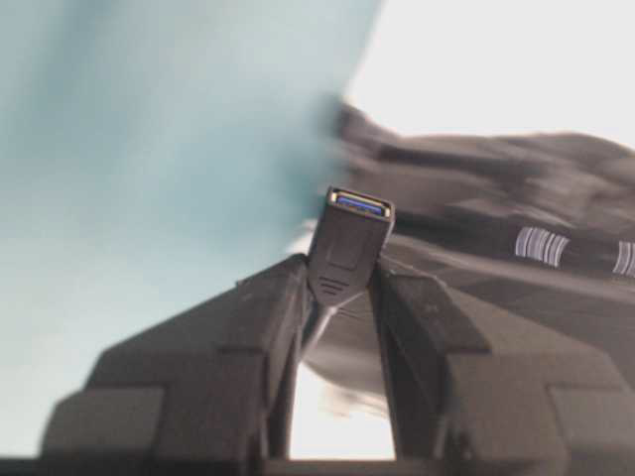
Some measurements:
1. Distance from camera: which is greater, the socket at (x=350, y=243) or the spot at (x=120, y=243)? Answer in JSON.
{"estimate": "spot at (x=120, y=243)"}
2. How far off is the spot at (x=186, y=89) from whoever took this picture (inches)? Answer in JSON.
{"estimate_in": 15.0}
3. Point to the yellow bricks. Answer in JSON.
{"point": null}
